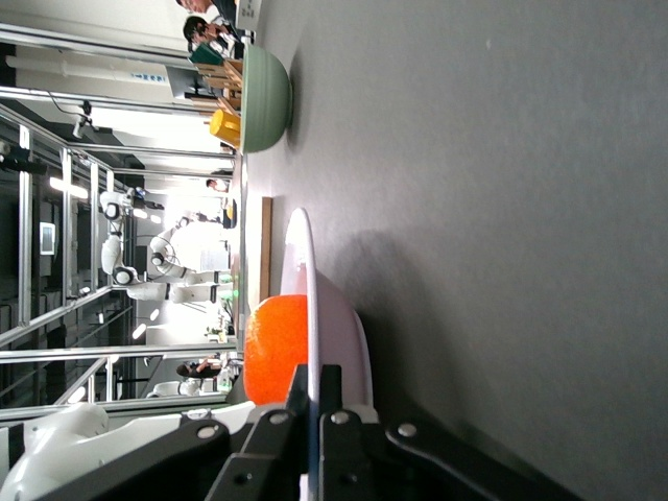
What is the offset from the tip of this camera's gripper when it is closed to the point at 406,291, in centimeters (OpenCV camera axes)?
(4.0, -4.3, 0.8)

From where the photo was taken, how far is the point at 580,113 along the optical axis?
90 millimetres

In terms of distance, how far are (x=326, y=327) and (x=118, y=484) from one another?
9.5 centimetres

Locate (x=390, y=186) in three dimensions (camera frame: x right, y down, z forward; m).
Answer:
(0.025, -0.031, 0.192)

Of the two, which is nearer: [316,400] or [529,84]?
[529,84]

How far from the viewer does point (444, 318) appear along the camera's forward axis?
14.3cm

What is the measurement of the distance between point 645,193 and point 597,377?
3.9 cm

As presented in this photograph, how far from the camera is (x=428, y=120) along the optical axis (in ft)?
0.519

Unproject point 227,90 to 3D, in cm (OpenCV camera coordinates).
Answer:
(-29.7, -43.7, 108.5)

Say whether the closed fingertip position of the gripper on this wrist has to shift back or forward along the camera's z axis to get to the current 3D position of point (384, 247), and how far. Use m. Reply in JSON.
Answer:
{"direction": "forward", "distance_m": 0.033}

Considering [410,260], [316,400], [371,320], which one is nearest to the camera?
[316,400]

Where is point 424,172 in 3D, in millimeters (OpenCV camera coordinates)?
(35, -32, 161)

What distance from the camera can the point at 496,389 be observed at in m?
0.115

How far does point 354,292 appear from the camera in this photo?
23.9 centimetres

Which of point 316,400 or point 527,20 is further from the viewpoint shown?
point 316,400

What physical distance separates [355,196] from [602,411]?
178mm

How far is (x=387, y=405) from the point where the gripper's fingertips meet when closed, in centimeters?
4.4

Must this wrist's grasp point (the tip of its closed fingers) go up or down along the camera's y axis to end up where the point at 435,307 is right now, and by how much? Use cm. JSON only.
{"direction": "up", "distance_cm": 3.9}

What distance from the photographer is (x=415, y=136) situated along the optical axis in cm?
16.8

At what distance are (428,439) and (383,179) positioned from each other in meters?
0.128

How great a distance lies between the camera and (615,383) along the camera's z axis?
8.0cm

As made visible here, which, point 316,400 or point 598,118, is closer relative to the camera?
point 598,118

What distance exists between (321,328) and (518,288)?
8.6 cm

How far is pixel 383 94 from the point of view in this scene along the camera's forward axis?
20.4cm

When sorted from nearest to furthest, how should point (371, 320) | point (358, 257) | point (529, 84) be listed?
1. point (529, 84)
2. point (371, 320)
3. point (358, 257)

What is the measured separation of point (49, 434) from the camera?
2.145 feet

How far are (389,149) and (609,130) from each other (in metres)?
0.118
